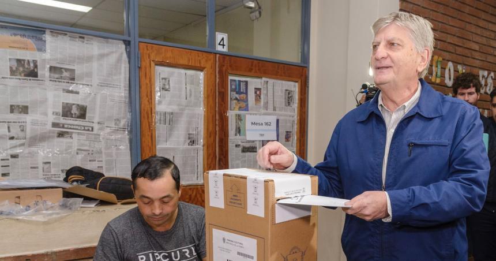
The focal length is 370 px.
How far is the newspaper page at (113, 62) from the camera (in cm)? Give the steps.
Edge pixels: (112, 39), (112, 91)
Real span ≈ 36.4 cm
Apparent span = 91 − 39 = 52 px
Depth = focal length × real span / apparent span = 370 × 36.4 / 52 = 259.0 cm
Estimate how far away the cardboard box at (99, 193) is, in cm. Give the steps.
Edge pixels: (68, 187), (131, 203)
Real span ≈ 32.8 cm
Apparent span = √((131 − 68)² + (203 − 187)²) = 65 px
Depth = focal length × real span / apparent span = 370 × 32.8 / 65 = 186.7 cm
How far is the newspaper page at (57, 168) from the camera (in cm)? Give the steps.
Edge pixels: (40, 164), (75, 164)
Real span ≈ 23.1 cm
Apparent span = 75 − 40 = 35 px
Depth = focal length × real span / apparent span = 370 × 23.1 / 35 = 244.2 cm
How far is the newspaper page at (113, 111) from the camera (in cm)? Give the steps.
Edge pixels: (113, 91), (113, 131)
Real span ≈ 28.2 cm
Apparent span = 131 − 91 = 40 px
Depth = focal length × real span / apparent span = 370 × 28.2 / 40 = 260.9 cm
